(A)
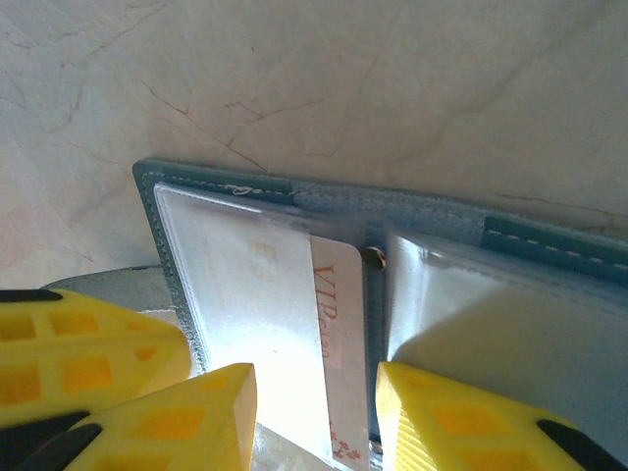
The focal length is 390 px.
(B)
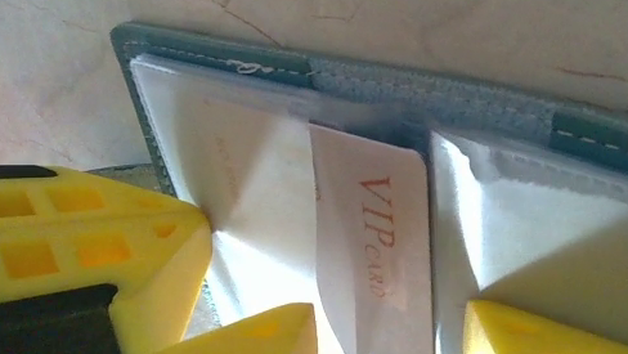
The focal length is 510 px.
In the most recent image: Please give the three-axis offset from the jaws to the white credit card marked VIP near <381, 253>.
Left 1 mm, then up 11 mm, then forward 8 mm
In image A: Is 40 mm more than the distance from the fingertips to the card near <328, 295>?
Yes
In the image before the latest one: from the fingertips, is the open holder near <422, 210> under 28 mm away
No
